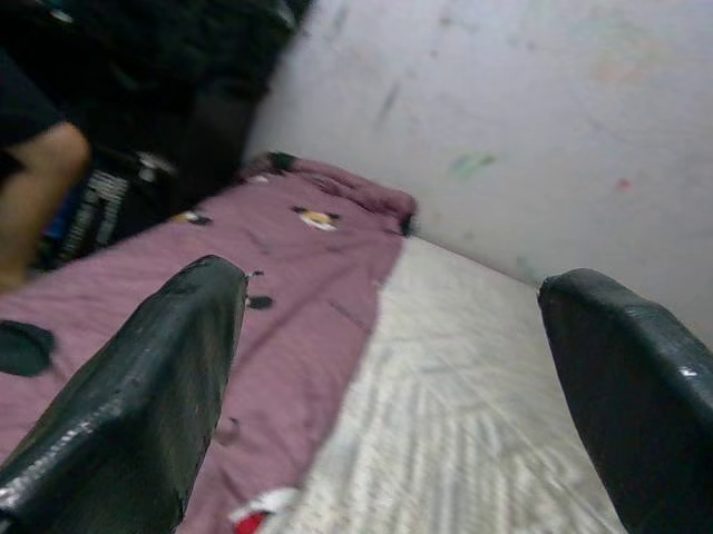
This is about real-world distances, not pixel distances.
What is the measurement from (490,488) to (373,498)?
18.3cm

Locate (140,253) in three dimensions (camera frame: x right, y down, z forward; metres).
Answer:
(-0.387, -0.016, 0.802)

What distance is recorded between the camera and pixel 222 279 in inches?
3.32

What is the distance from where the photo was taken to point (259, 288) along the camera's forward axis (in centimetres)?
82.5

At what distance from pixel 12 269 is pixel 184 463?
4.072 ft

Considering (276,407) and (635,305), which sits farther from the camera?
(276,407)

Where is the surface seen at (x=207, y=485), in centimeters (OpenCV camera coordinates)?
(-14.4, 21.5, 43.2)

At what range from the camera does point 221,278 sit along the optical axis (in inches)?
3.31

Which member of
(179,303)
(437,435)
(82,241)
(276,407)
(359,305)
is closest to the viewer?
(179,303)

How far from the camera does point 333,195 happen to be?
4.537 feet

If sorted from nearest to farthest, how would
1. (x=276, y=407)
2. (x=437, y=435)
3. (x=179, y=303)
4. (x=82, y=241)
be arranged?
(x=179, y=303), (x=276, y=407), (x=437, y=435), (x=82, y=241)

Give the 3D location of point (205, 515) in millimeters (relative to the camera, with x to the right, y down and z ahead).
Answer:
(-141, 234, 415)

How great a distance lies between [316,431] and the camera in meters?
0.567

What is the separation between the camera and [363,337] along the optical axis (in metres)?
0.814

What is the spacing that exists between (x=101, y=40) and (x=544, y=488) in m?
1.266

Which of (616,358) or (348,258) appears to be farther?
(348,258)

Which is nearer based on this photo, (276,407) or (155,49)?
(276,407)

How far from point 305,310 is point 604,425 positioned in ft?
2.415

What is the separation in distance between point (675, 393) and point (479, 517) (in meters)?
0.609

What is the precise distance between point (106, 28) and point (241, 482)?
1.050 meters

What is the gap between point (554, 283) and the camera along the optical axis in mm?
97

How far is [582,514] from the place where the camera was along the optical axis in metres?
0.643

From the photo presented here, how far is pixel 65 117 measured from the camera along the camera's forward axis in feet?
3.165
